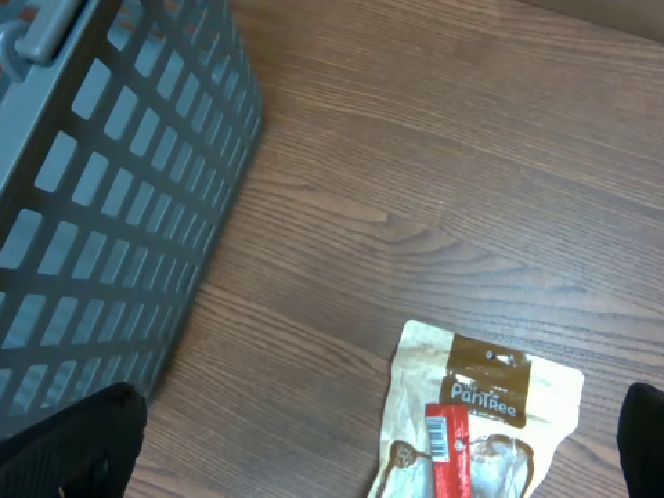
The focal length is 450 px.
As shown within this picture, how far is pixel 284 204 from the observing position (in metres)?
0.43

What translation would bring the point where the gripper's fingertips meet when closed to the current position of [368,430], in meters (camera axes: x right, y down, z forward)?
(0.024, 0.122, 0.289)

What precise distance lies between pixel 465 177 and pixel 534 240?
0.278 ft

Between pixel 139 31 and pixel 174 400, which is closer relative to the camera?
pixel 139 31

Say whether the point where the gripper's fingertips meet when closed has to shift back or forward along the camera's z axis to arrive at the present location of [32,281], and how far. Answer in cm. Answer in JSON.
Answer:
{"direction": "forward", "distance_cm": 11.7}

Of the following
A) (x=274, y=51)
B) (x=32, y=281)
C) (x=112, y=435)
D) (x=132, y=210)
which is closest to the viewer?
(x=112, y=435)

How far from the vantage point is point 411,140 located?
42.5 centimetres

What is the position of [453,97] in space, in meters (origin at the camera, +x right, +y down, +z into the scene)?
(0.118, -0.147, 0.427)

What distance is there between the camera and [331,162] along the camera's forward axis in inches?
17.10

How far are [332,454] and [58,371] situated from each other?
8.78 inches

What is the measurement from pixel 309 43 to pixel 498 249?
0.923 feet

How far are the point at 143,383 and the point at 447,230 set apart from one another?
287 mm

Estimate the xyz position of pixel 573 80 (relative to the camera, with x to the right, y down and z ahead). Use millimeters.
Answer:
(232, -162, 410)

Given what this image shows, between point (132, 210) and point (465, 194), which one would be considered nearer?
point (132, 210)

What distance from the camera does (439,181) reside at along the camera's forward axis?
413mm

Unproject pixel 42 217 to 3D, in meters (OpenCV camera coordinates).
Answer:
(-0.122, -0.013, 0.201)

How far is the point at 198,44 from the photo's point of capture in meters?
0.28

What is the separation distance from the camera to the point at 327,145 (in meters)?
0.44

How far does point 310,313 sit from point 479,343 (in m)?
0.15

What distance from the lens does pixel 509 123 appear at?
0.41m

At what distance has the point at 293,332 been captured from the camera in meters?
0.41

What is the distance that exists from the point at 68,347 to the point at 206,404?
6.91 inches

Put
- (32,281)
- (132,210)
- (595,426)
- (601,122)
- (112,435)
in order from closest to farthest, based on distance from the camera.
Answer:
1. (112,435)
2. (32,281)
3. (132,210)
4. (595,426)
5. (601,122)

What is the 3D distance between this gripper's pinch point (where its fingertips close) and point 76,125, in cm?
17.9

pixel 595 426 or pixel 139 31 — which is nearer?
pixel 139 31

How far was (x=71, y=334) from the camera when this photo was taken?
25.7cm

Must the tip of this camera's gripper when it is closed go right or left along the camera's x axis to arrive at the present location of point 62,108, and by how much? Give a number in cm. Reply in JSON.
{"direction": "left", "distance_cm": 10.9}
